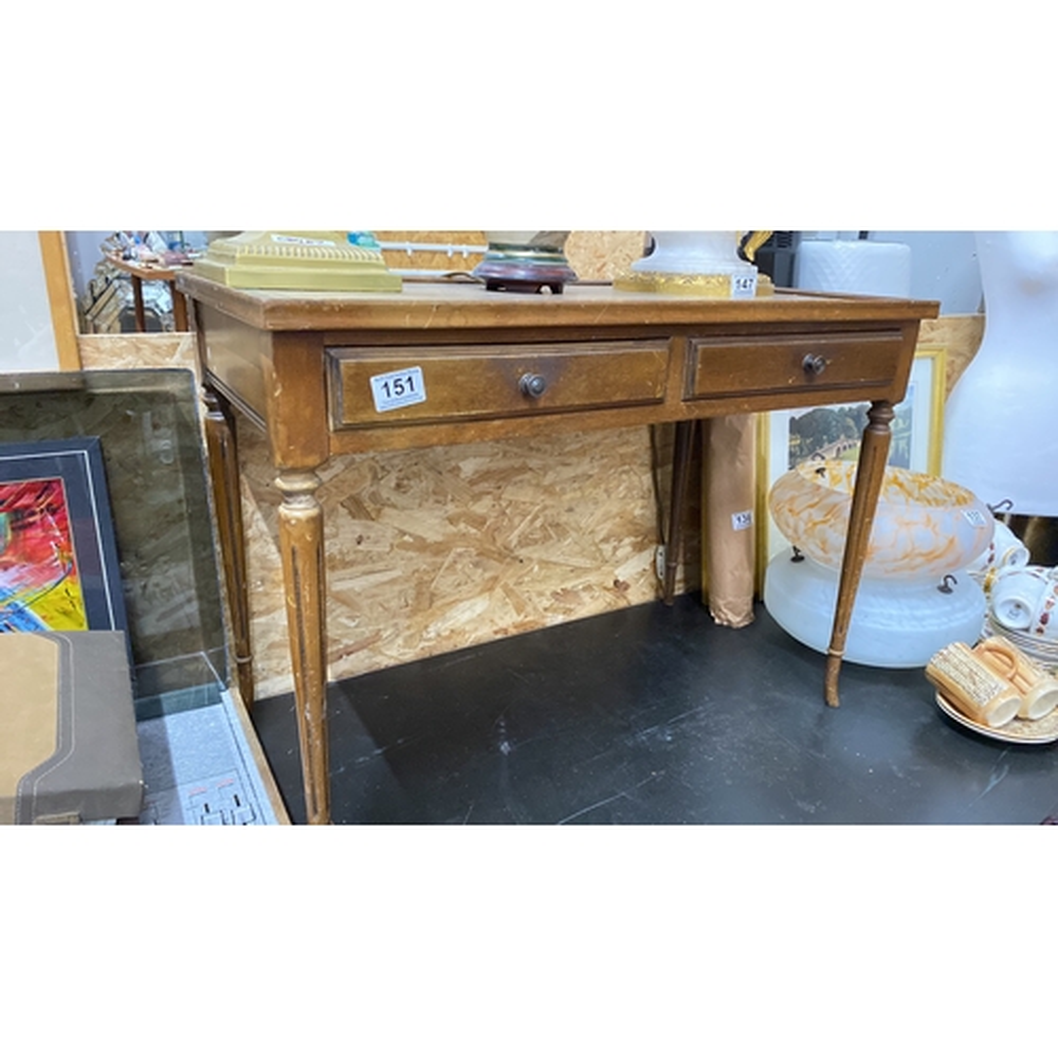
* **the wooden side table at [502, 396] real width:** 88 centimetres
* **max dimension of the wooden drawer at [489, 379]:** 39 centimetres
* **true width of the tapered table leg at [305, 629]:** 4 centimetres
